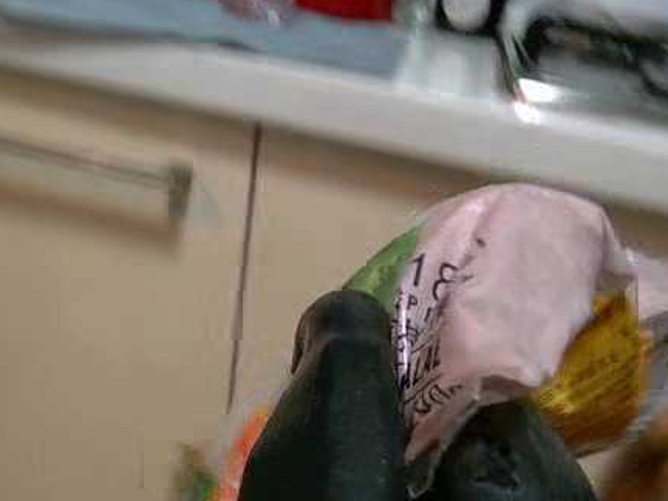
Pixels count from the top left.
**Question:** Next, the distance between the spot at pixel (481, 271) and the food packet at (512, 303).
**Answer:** ~6 mm

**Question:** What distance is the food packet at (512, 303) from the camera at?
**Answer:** ~69 mm

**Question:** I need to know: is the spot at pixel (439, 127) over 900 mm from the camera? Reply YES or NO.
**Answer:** NO

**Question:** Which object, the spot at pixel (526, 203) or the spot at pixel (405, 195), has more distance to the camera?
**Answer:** The spot at pixel (405, 195)

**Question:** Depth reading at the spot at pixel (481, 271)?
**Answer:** ~73 mm

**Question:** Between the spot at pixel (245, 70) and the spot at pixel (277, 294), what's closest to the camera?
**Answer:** The spot at pixel (245, 70)

